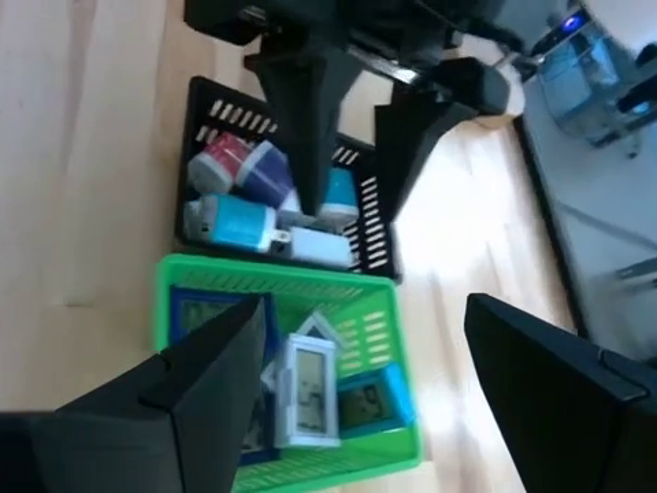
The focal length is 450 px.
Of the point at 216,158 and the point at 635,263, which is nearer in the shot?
the point at 216,158

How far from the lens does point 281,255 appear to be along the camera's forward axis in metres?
0.289

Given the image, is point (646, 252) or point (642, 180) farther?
point (642, 180)

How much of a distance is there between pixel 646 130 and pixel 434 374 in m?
4.482

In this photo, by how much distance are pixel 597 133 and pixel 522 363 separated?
4.015 metres

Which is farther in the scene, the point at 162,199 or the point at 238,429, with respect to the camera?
the point at 162,199

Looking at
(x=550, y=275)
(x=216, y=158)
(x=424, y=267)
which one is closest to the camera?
(x=216, y=158)

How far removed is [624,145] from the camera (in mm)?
3799

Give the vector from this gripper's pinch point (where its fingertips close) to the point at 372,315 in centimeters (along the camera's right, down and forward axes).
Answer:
(1.8, 2.8, 19.0)

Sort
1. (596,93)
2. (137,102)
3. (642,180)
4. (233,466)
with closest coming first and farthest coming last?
(233,466)
(137,102)
(596,93)
(642,180)

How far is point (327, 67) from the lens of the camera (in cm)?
18.3

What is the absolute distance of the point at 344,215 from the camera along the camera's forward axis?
0.326m

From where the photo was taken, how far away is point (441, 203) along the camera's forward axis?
464mm

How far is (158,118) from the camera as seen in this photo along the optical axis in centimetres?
30.5

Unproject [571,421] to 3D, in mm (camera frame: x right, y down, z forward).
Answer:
(38, 27, 68)

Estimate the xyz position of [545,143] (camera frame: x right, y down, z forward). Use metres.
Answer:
(1.435, -0.684, 2.923)

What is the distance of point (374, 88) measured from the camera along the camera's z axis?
47.0 centimetres

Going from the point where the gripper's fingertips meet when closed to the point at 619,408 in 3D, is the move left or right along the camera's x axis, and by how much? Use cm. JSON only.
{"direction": "right", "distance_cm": 2.7}

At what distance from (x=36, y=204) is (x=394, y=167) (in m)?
0.199

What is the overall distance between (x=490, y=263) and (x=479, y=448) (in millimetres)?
191

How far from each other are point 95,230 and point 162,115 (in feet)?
0.323

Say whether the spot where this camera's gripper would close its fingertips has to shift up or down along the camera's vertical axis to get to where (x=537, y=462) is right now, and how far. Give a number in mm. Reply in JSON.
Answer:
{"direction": "down", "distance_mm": 20}

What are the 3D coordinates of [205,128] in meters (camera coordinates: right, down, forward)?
(-0.080, -0.078, 0.294)

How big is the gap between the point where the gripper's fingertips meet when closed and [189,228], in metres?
0.156

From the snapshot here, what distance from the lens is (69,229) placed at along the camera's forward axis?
24.6cm

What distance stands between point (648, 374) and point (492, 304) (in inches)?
1.35

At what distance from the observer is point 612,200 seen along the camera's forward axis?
3.242 metres
